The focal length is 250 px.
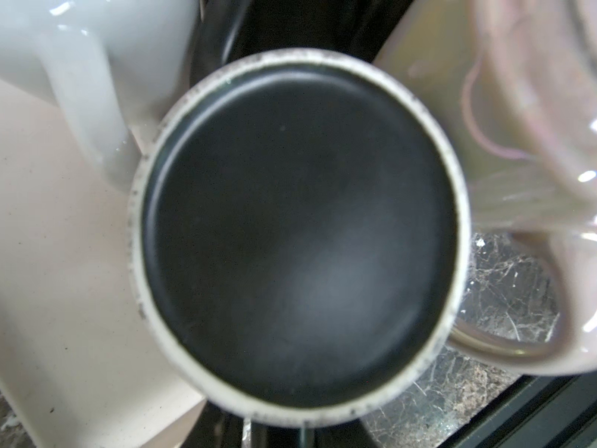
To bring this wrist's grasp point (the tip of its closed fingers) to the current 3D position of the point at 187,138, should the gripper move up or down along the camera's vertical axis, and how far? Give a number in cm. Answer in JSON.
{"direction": "up", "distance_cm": 7.0}

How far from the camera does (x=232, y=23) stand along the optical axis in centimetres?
8.9

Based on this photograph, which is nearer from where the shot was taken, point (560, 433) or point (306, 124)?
point (306, 124)

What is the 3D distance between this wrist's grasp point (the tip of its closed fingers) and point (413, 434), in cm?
13.4

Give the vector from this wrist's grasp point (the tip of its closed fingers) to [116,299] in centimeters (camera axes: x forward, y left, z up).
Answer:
(3.9, 9.4, 1.1)

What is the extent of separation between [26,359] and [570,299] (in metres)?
0.227

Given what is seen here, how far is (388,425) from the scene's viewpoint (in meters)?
0.165

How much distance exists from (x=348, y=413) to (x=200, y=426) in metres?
0.036

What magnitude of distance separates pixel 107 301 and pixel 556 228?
18.7 centimetres

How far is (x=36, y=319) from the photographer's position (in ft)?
0.408

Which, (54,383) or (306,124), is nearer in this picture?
(306,124)

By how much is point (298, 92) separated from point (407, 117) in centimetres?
2.7

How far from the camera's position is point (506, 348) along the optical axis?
0.292 ft

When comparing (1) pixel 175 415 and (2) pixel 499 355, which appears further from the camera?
(1) pixel 175 415

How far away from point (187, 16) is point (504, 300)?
0.771 ft

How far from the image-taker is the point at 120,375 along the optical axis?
13.2 centimetres

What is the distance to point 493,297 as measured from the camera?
7.14 inches

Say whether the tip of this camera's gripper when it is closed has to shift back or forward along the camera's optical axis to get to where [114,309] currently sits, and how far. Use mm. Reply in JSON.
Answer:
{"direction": "forward", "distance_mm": 39}

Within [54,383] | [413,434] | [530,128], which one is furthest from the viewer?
[413,434]

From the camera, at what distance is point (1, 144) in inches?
4.87

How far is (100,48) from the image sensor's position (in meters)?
0.066

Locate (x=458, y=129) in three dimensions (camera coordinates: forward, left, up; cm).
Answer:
(6.5, -3.9, 2.2)

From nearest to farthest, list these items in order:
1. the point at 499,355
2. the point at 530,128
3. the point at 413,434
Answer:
the point at 530,128, the point at 499,355, the point at 413,434

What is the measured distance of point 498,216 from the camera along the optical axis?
7.4 cm

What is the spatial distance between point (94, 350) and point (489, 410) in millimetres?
250

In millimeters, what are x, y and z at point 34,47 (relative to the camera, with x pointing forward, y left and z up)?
(61, 72, 45)

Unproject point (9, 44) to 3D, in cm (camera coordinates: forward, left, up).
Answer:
(6.0, 7.8, 4.5)
